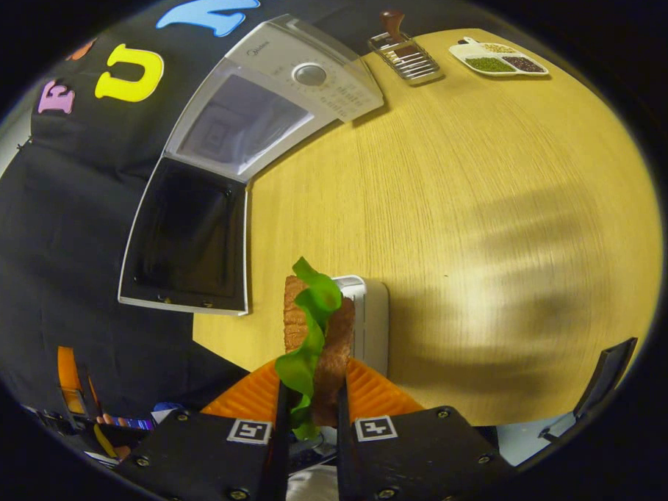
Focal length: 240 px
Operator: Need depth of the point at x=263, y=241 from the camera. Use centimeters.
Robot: 41.5 cm or so.
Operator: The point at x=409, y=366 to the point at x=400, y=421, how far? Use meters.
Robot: Close to 0.161 m.
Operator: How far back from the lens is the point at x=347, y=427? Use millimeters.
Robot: 66 mm.
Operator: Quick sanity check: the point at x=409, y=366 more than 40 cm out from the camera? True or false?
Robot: False.
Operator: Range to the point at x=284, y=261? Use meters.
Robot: That's 0.360 m.
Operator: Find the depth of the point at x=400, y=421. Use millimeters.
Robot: It's roughly 60 mm from the lens.
